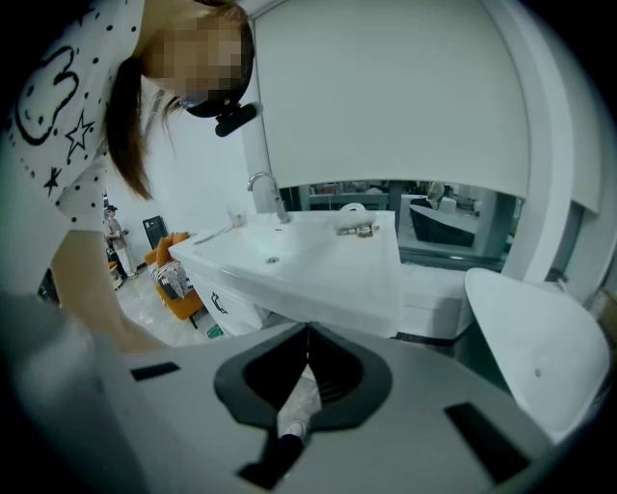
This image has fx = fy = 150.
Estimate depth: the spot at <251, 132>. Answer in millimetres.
roughly 716mm
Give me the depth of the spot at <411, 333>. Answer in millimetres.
roughly 738mm
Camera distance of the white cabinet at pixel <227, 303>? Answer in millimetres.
roughly 537mm
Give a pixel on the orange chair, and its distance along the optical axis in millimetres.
<183, 307>, 897mm
